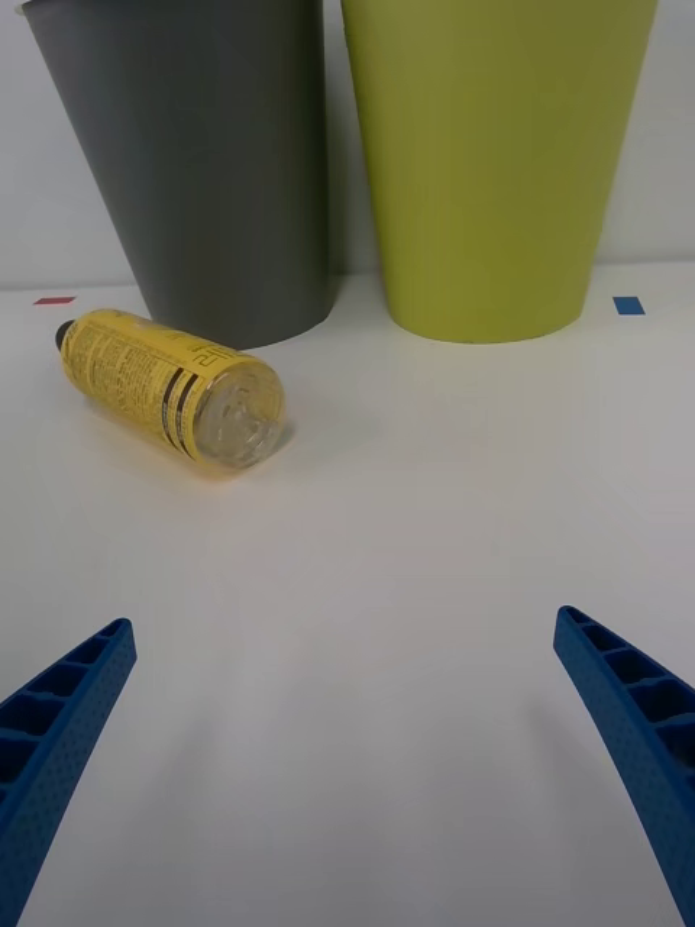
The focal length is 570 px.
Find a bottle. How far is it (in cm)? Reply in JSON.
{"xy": [167, 384], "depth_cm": 29.0}
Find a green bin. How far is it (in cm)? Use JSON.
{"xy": [491, 160], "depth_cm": 33.7}
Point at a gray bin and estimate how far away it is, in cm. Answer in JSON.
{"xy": [203, 160], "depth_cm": 36.3}
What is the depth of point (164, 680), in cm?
21.3
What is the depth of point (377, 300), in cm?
51.1
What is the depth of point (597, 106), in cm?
32.5
